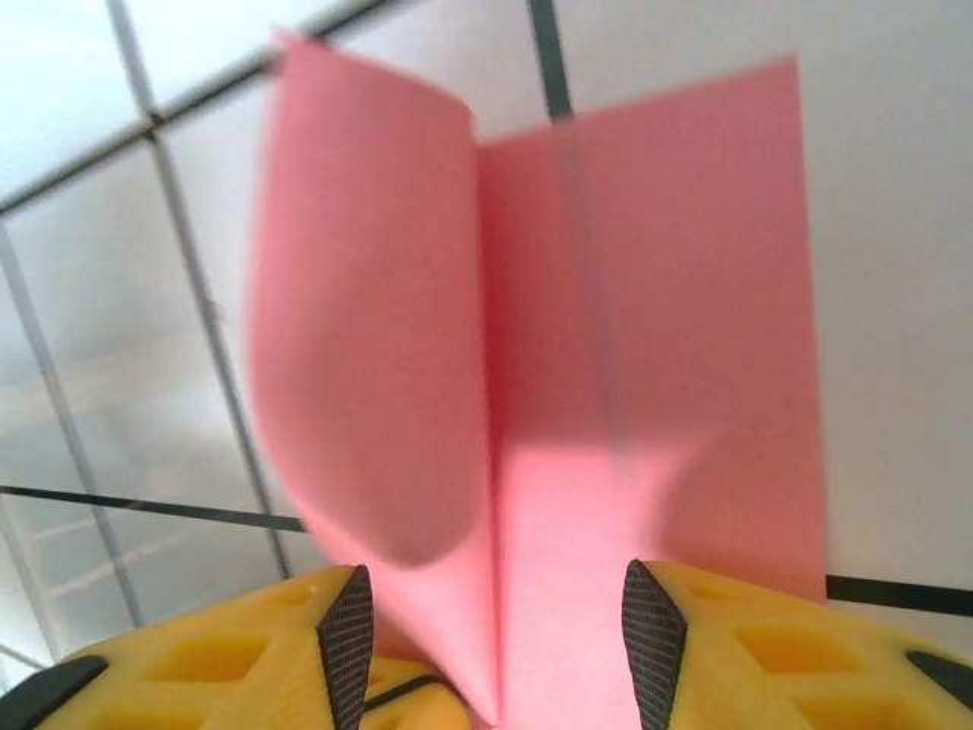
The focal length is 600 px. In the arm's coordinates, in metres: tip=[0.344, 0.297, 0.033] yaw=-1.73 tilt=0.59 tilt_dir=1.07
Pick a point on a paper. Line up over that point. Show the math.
Paper: at (610, 417)
Where the gripper would land: (557, 534)
Offset right in the image: about 0.009 m
Offset up in the image: about 0.024 m
Image right, in the arm's axes = (cos(yaw), sin(yaw)) = (cos(-1.73), sin(-1.73)) = (-0.159, -0.987)
Image up, in the arm's axes = (-sin(yaw), cos(yaw)) = (0.987, -0.159)
Move = offset right * image right + offset up * image up = 0.009 * (-0.159, -0.987) + 0.024 * (0.987, -0.159) = (0.022, -0.013) m
New position = tip + move = (0.344, 0.297) + (0.022, -0.013) = (0.366, 0.284) m
Length of the move = sqrt(0.022^2 + (-0.013)^2) = 0.026 m
Lined up already (within 0.02 m)? 0.026 >= 0.02, so no
